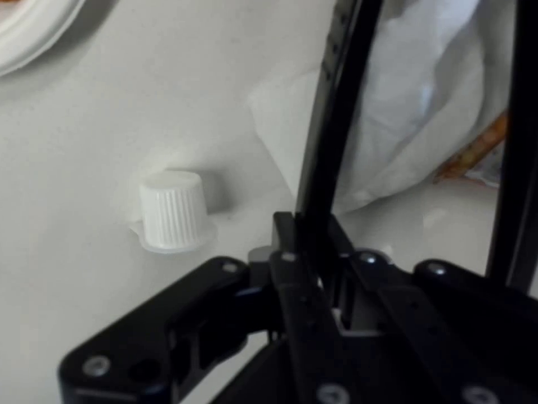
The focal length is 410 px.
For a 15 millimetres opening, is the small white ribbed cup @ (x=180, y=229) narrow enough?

nope

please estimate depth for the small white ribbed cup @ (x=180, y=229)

17.6 centimetres

